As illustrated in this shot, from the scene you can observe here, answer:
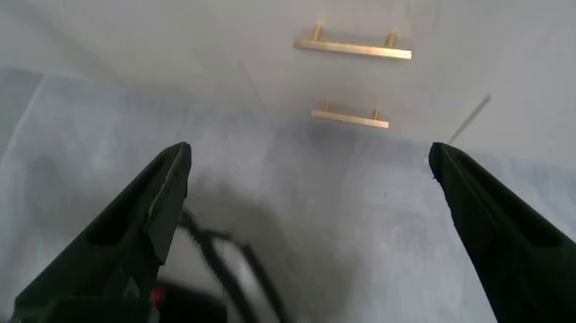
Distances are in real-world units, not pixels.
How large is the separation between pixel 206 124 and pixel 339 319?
601 millimetres

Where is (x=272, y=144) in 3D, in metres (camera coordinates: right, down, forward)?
(-0.041, -0.045, 0.831)

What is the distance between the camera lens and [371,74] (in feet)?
1.354

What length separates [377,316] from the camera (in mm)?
661

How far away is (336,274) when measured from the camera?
706 millimetres

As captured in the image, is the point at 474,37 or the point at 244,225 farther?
the point at 244,225

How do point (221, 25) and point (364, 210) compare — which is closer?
point (221, 25)

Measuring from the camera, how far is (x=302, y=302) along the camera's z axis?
0.702 m

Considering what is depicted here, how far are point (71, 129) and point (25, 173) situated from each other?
0.613ft

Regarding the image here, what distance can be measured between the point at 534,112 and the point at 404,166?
14.46 inches

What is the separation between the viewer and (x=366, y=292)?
26.74 inches

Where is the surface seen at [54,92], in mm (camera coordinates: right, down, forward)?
(-770, -228, 1029)

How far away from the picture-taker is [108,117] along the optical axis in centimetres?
96.1

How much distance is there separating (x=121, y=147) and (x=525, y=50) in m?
0.951

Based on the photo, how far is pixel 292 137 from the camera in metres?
0.828

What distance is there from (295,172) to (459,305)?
454 millimetres

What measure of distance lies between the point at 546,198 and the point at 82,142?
1229 millimetres

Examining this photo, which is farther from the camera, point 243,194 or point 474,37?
point 243,194

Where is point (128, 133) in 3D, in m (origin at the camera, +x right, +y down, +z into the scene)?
(-0.473, -0.083, 0.932)

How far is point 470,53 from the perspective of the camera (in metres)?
0.334

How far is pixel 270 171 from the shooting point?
2.661 feet
